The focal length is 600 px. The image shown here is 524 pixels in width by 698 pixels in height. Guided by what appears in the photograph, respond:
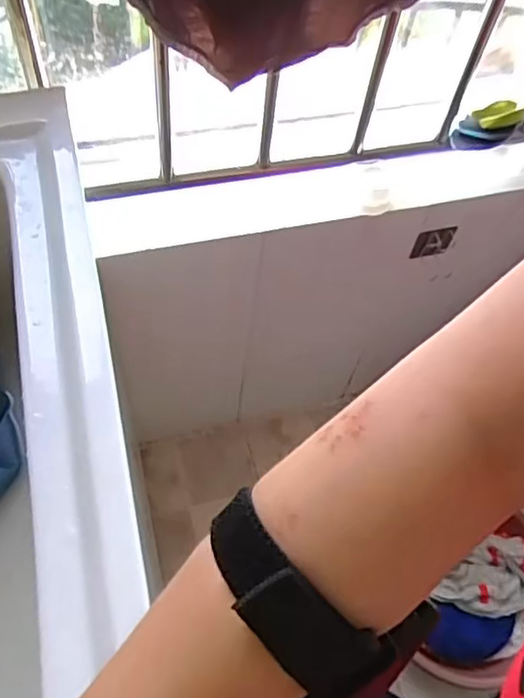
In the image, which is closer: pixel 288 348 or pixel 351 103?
pixel 351 103

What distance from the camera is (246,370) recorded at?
136.3cm

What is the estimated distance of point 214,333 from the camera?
1.264 meters

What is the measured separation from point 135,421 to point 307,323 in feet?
1.418

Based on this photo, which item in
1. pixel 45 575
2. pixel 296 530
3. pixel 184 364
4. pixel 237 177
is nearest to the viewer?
pixel 296 530

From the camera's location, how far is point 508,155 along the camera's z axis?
3.027 ft

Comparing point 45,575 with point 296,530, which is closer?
point 296,530

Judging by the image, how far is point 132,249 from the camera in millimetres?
788

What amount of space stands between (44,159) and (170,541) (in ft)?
3.266

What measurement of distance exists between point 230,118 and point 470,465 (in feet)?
2.541

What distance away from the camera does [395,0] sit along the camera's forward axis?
608mm

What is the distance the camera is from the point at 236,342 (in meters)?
1.306

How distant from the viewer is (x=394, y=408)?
0.198 metres

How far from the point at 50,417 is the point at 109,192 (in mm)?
441

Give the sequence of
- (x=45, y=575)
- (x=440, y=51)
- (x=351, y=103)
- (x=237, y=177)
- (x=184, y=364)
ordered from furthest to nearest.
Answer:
(x=440, y=51), (x=184, y=364), (x=351, y=103), (x=237, y=177), (x=45, y=575)

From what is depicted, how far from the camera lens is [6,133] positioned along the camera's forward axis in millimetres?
508

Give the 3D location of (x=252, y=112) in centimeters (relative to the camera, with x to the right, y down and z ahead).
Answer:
(-1.4, -34.0, 84.8)

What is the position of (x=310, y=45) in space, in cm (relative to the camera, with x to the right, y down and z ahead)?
(5.3, -33.1, 63.7)

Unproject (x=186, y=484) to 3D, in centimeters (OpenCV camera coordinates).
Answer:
(-17.1, 30.3, 137.4)

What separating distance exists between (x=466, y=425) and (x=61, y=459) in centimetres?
26.5

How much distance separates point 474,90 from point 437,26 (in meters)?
0.541

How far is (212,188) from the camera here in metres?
0.791

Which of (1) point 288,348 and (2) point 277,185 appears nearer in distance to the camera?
(2) point 277,185
